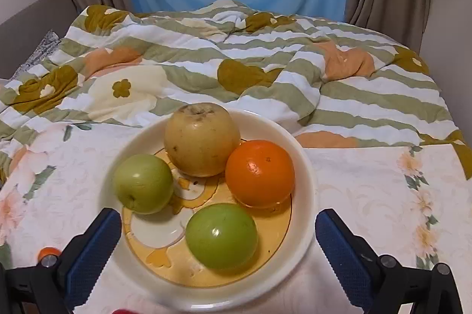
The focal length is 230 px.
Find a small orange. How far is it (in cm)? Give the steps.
Pixel: (259, 171)
Opposite edges: (225, 174), (294, 174)
Apparent span = 294 - 225 = 69 px
True span ~ 5.6 cm
Distance = focal length * true span / apparent span = 230 * 5.6 / 69 = 18.7 cm
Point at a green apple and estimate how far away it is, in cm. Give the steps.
Pixel: (143, 181)
Opposite edges: (142, 153), (142, 214)
Apparent span = 214 - 153 = 61 px
True span ~ 5.2 cm
Distance = focal length * true span / apparent span = 230 * 5.2 / 61 = 19.6 cm
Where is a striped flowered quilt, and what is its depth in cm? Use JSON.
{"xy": [339, 84], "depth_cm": 60.4}
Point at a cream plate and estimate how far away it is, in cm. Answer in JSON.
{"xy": [234, 294], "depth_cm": 13.6}
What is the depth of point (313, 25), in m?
0.838
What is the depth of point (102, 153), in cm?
28.0
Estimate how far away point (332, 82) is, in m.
0.610
